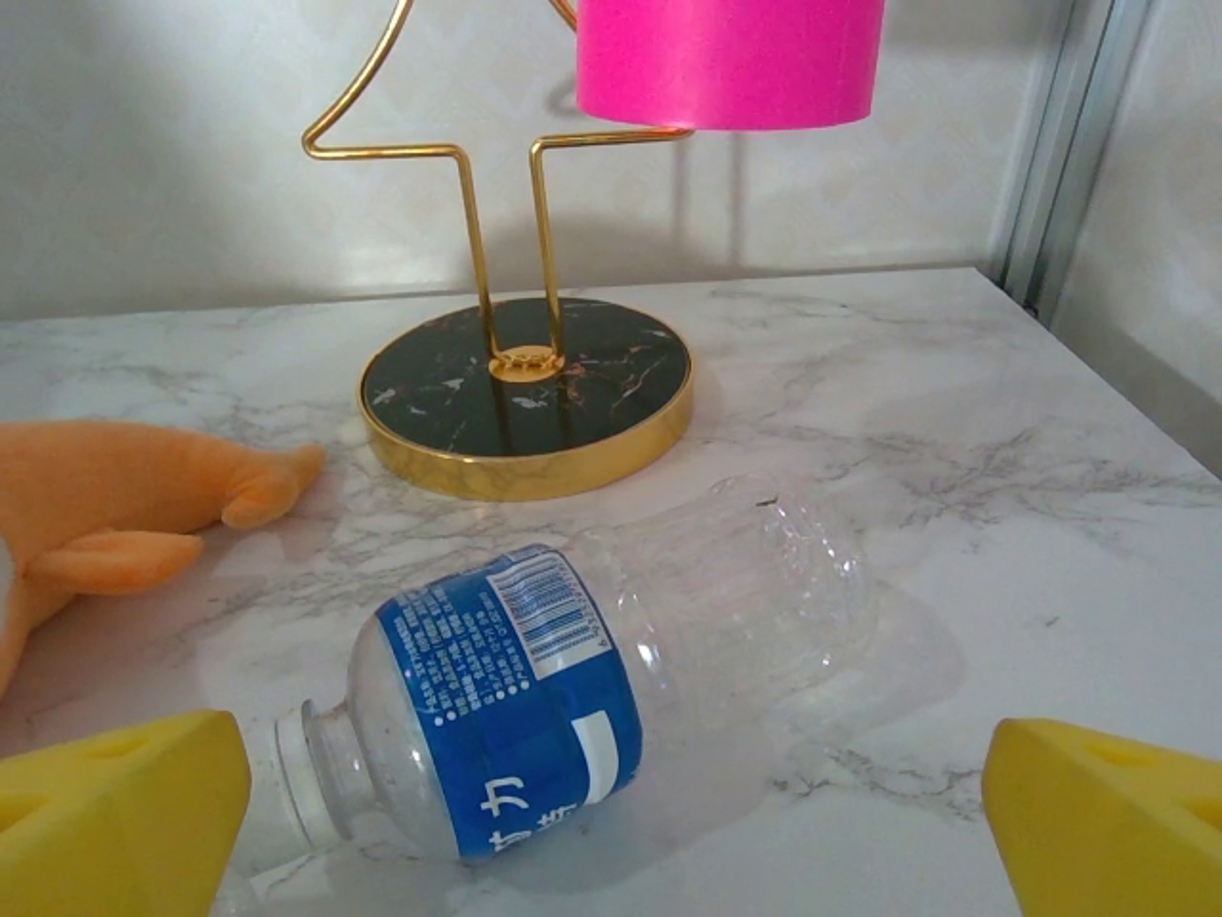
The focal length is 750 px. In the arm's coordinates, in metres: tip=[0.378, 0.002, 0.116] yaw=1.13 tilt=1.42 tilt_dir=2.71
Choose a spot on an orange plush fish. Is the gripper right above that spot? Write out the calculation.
Orange plush fish: at (107, 501)
Spot straight below the gripper: below the image
Gap right in the image ≈ -0.174 m
Gap up in the image ≈ 0.142 m
Image right, in the arm's axes = (cos(yaw), sin(yaw)) = (cos(1.13), sin(1.13)) = (0.427, 0.904)
Image up, in the arm's axes = (-sin(yaw), cos(yaw)) = (-0.904, 0.427)
Move = gap right × image right + gap up × image up = -0.174 × (0.427, 0.904) + 0.142 × (-0.904, 0.427) = (-0.203, -0.097) m
New position = tip + move = (0.378, 0.002) + (-0.203, -0.097) = (0.175, -0.095) m
Distance to move = √((-0.203)² + (-0.097)²) = 0.225 m
Lined up (within 0.02 m)? 0.225 ≥ 0.02, so no
